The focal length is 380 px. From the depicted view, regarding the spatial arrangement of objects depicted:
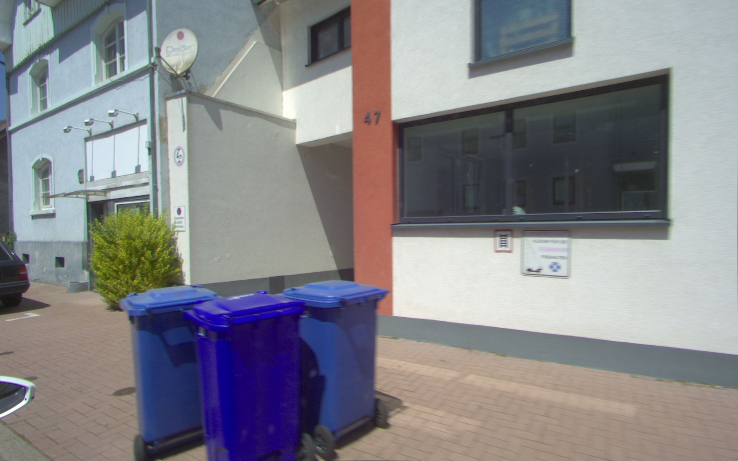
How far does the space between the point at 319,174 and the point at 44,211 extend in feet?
27.9

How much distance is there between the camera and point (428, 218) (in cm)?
622

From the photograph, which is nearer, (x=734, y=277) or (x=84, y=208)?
(x=734, y=277)

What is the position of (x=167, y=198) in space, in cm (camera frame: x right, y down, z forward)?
(-430, -80, 804)

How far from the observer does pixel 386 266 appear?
5.21 metres

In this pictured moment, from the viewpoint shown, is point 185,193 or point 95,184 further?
point 95,184

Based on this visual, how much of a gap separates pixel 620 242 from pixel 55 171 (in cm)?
1505

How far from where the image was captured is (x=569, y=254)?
399 centimetres

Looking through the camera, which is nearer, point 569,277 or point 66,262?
point 569,277

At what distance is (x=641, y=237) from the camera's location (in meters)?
3.66

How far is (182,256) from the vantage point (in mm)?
7962

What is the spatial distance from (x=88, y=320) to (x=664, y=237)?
835 centimetres

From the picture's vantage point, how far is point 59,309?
7611 millimetres

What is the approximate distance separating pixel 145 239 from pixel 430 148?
5.74 metres

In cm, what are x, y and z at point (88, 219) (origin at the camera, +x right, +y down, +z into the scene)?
(-742, -47, 995)

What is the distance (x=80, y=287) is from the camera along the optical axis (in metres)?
9.76

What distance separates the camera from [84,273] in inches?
395

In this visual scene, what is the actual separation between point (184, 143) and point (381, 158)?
15.9 feet

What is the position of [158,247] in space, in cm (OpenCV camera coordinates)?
(-425, 19, 760)

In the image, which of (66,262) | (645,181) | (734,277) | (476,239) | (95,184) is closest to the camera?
(734,277)

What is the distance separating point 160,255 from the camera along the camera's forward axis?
7.55 metres

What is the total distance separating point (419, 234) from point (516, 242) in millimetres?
1216

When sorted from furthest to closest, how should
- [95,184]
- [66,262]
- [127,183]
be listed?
[66,262], [95,184], [127,183]
